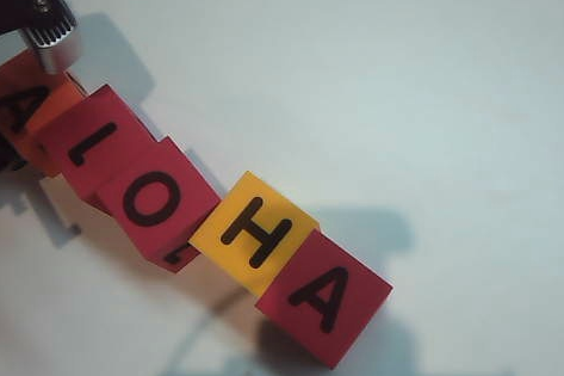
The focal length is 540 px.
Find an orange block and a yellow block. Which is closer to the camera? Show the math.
Orange block: at (23, 97), depth ≈ 31.7 cm
Yellow block: at (256, 228), depth ≈ 28.4 cm
Depths: 28.4 < 31.7
Closer to the camera: yellow block
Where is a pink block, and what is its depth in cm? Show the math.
Position in the image: (159, 198)
Endpoints: (129, 236), (203, 178)
Size in the image = sqrt((203 - 129)^2 + (236 - 178)^2) = 94 px
True size ≈ 4.9 cm
Distance = focal length * true size / size in the image = 540 * 4.9 / 94 = 28.1 cm
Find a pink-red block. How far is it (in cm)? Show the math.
Position in the image: (326, 295)
Endpoints: (294, 337), (354, 259)
Size in the image = sqrt((354 - 294)^2 + (337 - 259)^2) = 98 px
True size ≈ 4.9 cm
Distance = focal length * true size / size in the image = 540 * 4.9 / 98 = 27.0 cm
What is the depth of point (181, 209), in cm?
29.0
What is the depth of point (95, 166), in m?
0.302
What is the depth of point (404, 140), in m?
0.346
